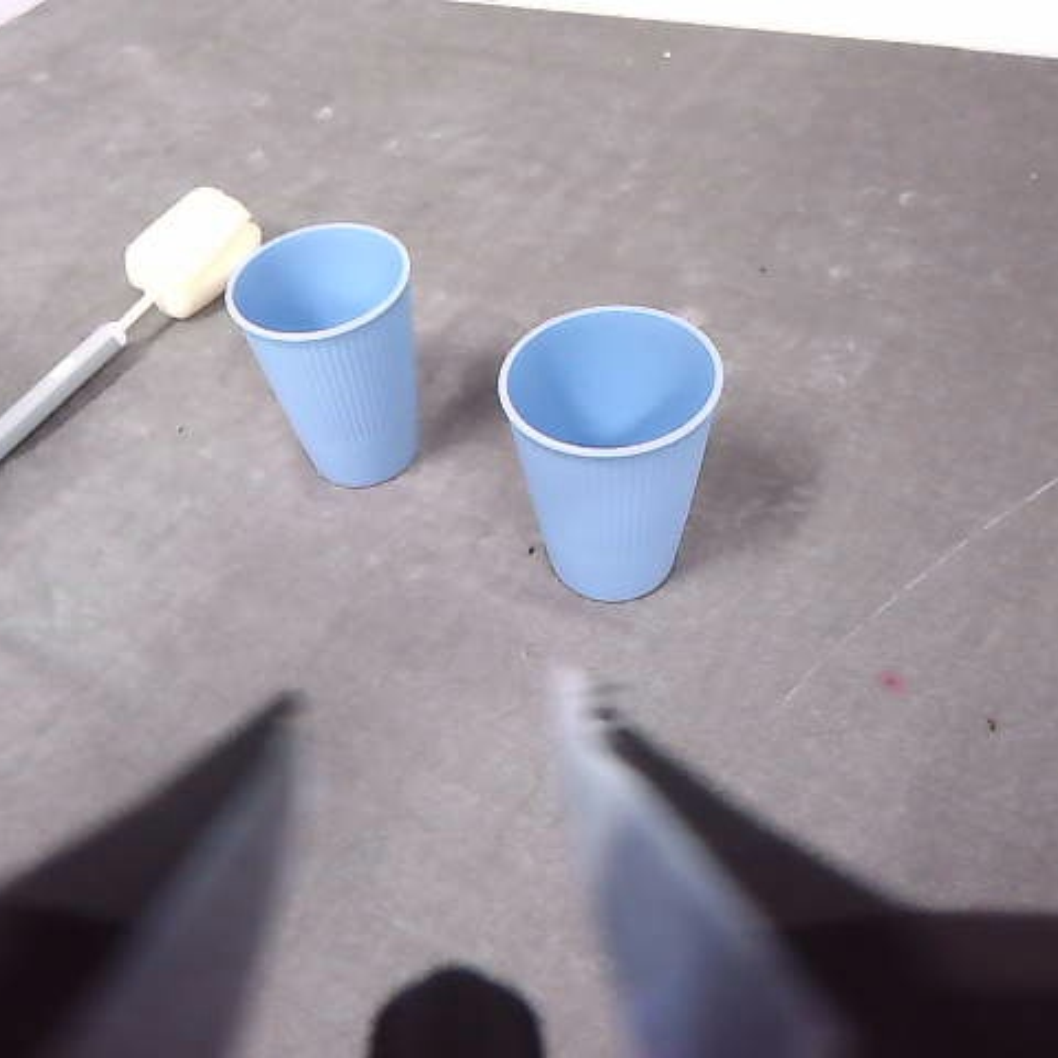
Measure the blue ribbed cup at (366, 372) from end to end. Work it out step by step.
Real span ≈ 12.1 cm
Edges: (291, 233), (413, 457)
Span in pixels = √((413 - 291)² + (457 - 233)²) = 255 px
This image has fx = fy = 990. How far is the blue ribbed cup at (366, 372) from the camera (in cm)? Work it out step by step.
Depth = focal length · real span / span in pixels = 990 · 12.1 / 255 = 47.0 cm
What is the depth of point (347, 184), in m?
0.68
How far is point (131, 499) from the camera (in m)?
0.52
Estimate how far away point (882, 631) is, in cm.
40.3
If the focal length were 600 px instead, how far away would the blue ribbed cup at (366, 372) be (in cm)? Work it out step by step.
Depth = focal length · real span / span in pixels = 600 · 12.1 / 255 = 28.5 cm
